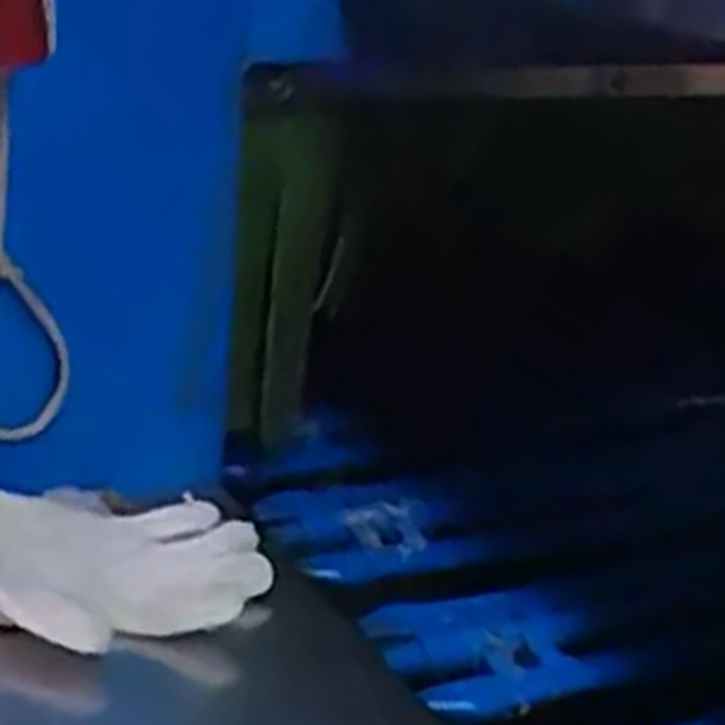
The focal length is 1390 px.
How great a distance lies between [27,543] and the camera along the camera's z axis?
26.79 inches

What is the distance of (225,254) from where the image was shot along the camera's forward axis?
31.53 inches

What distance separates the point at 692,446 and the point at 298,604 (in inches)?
16.70

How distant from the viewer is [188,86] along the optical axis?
77.1 centimetres

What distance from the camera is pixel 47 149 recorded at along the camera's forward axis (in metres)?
0.824

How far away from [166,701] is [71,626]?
92mm

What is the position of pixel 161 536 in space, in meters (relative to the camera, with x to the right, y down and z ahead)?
(-0.104, 0.090, 0.715)

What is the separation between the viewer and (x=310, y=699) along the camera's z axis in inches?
26.60

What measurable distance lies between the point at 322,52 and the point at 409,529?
28.9 centimetres

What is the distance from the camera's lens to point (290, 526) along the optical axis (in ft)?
2.721

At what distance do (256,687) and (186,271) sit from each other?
25.5 centimetres

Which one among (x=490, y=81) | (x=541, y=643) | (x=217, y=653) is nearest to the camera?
(x=217, y=653)

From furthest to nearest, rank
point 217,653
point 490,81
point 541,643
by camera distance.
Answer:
point 490,81, point 541,643, point 217,653

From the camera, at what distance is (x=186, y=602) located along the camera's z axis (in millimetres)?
658

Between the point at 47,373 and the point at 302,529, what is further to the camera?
the point at 302,529

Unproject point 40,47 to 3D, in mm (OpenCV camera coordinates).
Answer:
(-140, -137, 606)

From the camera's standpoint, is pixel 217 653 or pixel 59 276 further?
pixel 59 276

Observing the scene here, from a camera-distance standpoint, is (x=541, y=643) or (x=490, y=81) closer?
(x=541, y=643)

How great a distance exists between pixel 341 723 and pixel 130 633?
111mm

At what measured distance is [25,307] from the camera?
71.7 cm

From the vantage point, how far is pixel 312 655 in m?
0.677

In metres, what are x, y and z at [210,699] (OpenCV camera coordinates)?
(-0.076, 0.168, 0.691)

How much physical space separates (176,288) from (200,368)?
0.049 metres
